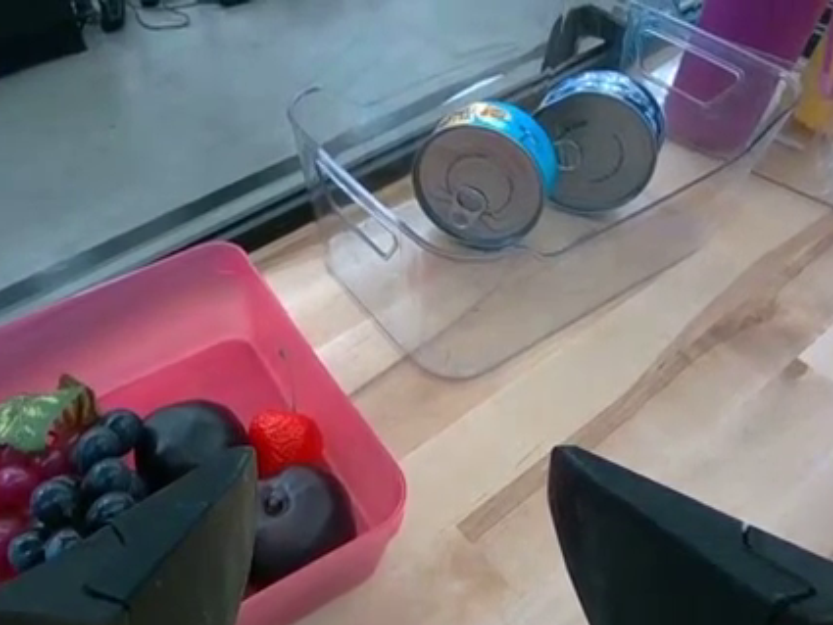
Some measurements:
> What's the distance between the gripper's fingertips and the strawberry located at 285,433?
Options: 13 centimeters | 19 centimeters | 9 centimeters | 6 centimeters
19 centimeters
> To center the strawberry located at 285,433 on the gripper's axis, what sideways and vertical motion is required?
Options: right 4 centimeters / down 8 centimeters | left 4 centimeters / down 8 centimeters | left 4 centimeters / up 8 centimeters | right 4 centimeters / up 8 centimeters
left 4 centimeters / down 8 centimeters
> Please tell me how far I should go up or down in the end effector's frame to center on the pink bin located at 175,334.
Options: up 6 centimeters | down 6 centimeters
down 6 centimeters
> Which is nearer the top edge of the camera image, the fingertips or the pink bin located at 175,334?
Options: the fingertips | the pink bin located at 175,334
the pink bin located at 175,334
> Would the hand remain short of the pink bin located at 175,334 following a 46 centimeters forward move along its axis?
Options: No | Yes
No
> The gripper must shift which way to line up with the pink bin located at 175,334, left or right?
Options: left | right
left
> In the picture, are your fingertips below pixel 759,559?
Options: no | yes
no
